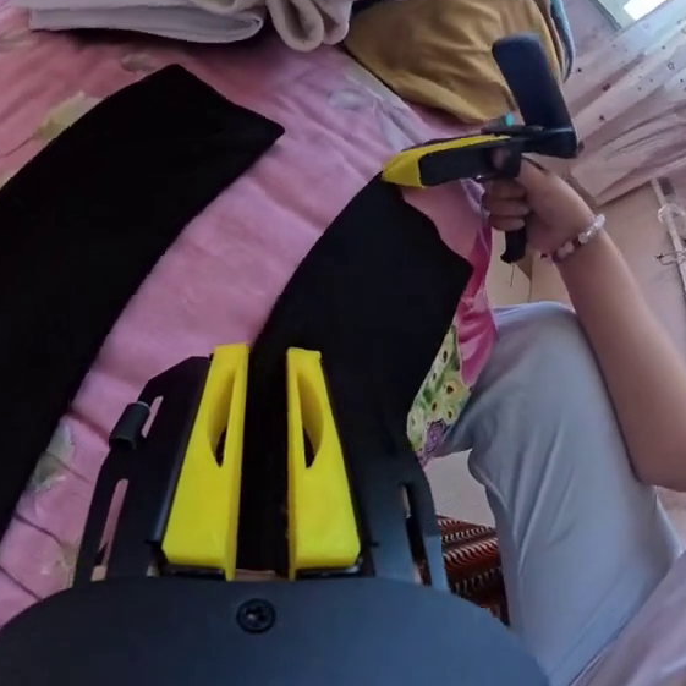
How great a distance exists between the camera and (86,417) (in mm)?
173

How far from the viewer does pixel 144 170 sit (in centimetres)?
21.7

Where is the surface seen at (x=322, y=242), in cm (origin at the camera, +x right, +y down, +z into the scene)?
(-1.5, -8.1, 27.5)

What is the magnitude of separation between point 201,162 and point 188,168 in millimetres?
12

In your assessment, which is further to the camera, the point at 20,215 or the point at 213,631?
the point at 20,215

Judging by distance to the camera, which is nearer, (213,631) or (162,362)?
(213,631)

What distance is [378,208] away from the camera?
309 mm

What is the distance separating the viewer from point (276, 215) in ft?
0.867

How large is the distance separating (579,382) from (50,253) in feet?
1.566

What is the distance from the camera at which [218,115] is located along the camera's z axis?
257 mm

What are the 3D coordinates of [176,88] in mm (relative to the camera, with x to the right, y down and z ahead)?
(-140, -238, 240)

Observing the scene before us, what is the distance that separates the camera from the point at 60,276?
0.173m

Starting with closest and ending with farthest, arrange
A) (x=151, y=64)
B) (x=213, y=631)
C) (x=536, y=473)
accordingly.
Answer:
(x=213, y=631)
(x=151, y=64)
(x=536, y=473)

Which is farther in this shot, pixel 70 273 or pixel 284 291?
pixel 284 291

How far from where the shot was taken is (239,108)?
26.9 centimetres

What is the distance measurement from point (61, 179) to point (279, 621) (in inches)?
11.48

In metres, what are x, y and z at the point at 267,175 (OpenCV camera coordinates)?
(-0.060, -0.143, 0.269)

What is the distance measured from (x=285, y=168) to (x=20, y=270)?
230 millimetres

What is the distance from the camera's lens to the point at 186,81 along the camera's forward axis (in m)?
0.246

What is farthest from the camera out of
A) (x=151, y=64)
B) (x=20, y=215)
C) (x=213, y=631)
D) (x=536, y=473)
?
(x=536, y=473)

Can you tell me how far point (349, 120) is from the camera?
0.337m

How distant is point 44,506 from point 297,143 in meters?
0.361

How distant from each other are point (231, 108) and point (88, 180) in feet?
0.490
